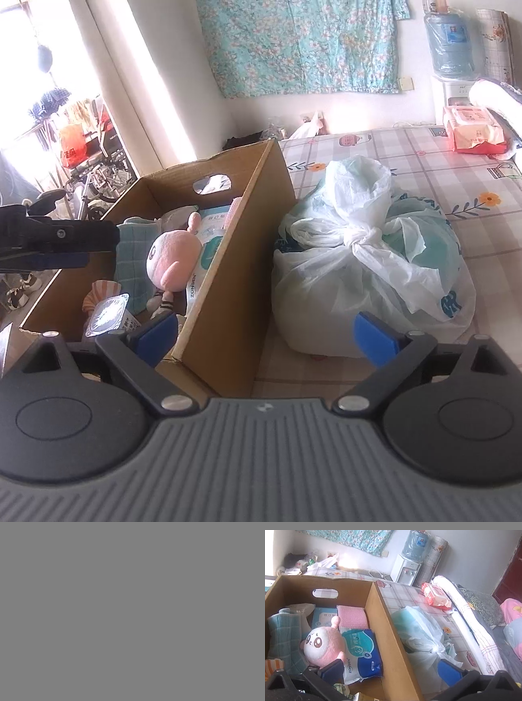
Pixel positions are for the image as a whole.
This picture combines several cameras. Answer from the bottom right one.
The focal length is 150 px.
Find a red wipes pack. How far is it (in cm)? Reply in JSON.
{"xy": [436, 596], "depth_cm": 67.2}
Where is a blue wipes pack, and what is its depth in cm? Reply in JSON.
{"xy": [362, 651], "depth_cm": 29.1}
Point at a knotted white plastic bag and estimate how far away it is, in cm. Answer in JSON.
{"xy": [421, 635], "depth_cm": 35.0}
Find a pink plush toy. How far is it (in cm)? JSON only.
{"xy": [323, 643], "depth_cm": 21.8}
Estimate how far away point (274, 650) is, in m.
0.199
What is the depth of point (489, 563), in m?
2.099
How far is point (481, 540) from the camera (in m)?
1.805
